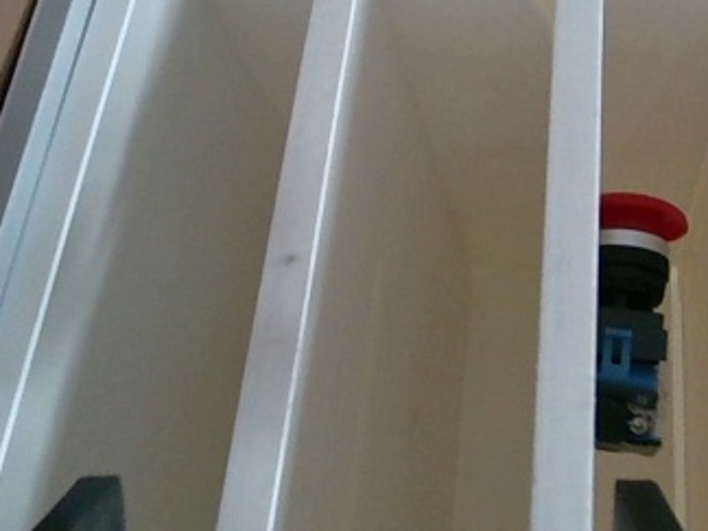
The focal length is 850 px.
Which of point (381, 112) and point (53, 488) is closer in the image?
point (53, 488)

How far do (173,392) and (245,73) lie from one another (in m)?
0.125

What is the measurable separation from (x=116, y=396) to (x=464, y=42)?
171mm

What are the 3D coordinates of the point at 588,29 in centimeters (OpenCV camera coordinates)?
(6.0, -6.0, 20.7)

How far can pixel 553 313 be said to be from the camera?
18.3 centimetres

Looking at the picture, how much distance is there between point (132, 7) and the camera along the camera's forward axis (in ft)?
0.817

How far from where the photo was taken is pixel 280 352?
0.647ft

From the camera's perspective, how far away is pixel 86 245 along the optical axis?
0.771 feet

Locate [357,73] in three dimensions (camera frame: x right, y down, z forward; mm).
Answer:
(1, -55, 238)

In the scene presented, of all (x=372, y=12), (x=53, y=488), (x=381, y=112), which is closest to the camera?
(x=53, y=488)

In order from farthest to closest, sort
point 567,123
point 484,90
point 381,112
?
point 484,90 > point 381,112 > point 567,123

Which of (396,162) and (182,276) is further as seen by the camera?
(396,162)

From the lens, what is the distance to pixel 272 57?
1.078 feet

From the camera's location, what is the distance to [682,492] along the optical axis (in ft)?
1.319

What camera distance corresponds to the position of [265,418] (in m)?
0.193

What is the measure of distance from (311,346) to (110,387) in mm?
75

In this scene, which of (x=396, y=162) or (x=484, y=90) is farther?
(x=484, y=90)

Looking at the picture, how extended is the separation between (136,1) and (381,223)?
0.104 m

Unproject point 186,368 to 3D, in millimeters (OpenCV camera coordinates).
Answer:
(-56, 35, 297)

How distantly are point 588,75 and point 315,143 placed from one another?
0.231 feet

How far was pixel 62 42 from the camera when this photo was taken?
0.238 m

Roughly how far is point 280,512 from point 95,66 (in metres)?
0.133

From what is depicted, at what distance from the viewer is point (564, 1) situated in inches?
8.37
